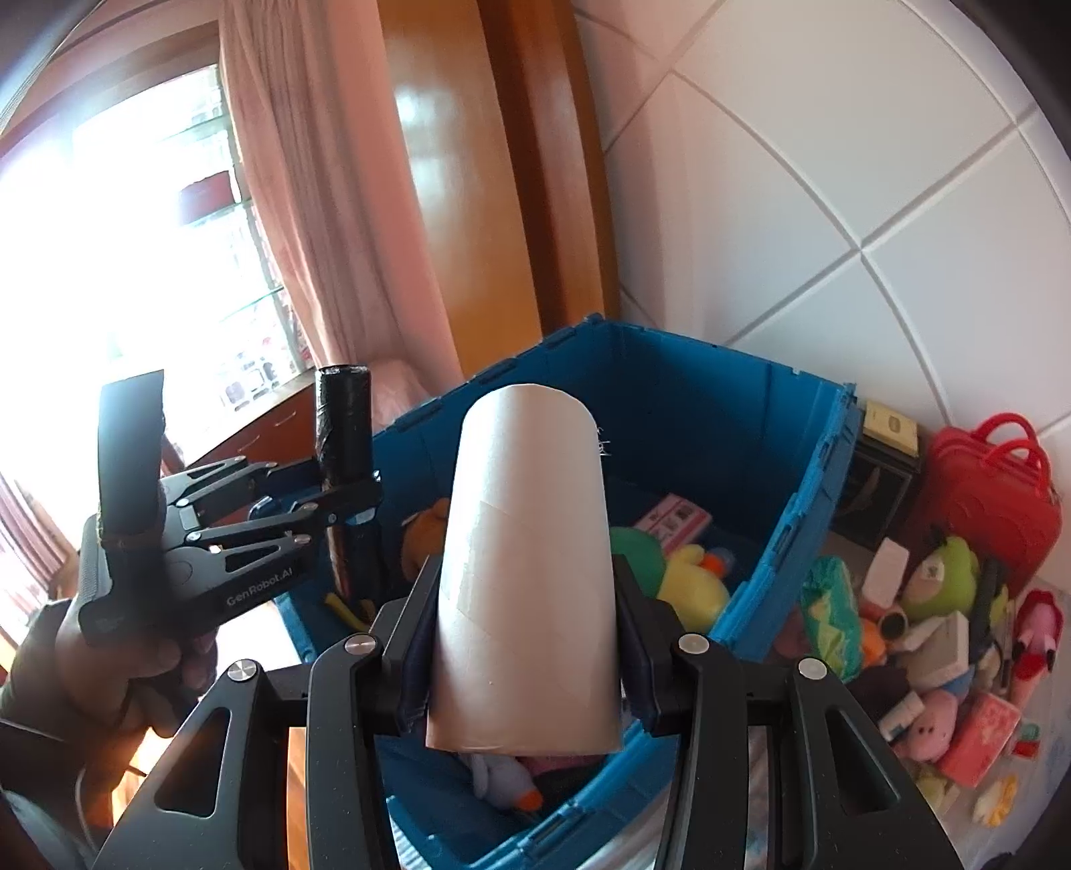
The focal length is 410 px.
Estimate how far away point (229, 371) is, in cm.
124.8
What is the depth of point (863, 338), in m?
0.475
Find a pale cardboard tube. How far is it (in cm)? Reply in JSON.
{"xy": [526, 642], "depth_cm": 8.1}
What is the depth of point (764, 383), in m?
0.457
